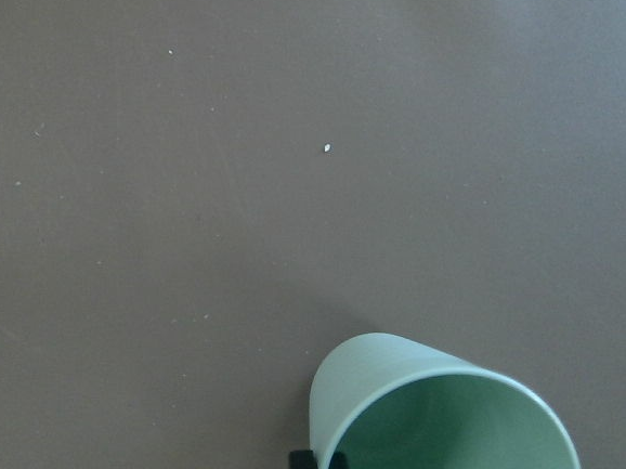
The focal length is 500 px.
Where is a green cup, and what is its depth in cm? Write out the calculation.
Position in the image: (395, 403)
Edge pixels: (310, 401), (543, 401)
Apparent size = 543 − 310 = 233 px
Physical size ≈ 9.6 cm
Distance from the camera = focal length × physical size ÷ apparent size = 500 × 9.6 ÷ 233 = 20.6 cm
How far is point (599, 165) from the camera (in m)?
0.256
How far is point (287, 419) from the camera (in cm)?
21.9
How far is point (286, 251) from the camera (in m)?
0.230
